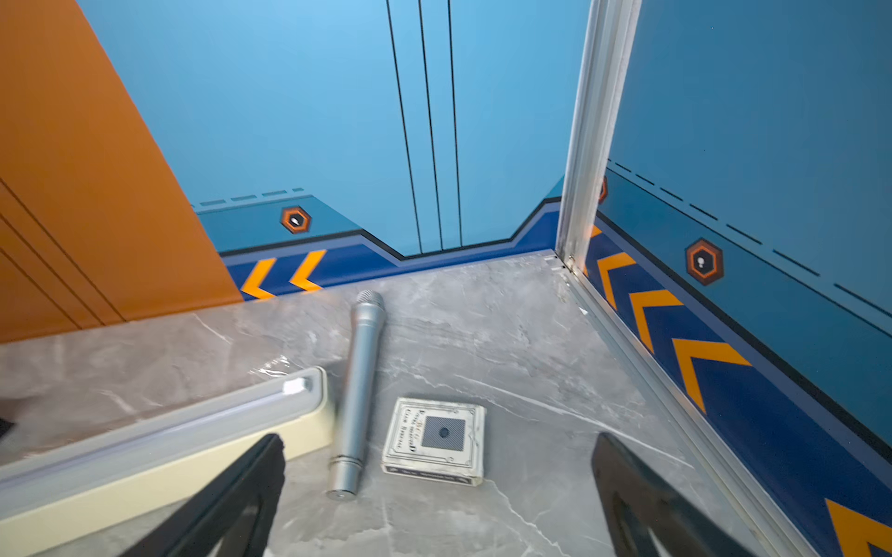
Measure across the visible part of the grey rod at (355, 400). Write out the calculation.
Actual size ~ 22.7 cm
Edges: (341, 500), (372, 291)
Size in the image = sqrt((372 - 341)**2 + (500 - 291)**2) = 211 px
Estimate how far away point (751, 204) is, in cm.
27.3
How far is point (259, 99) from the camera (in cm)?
40.2
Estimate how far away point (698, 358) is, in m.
0.35
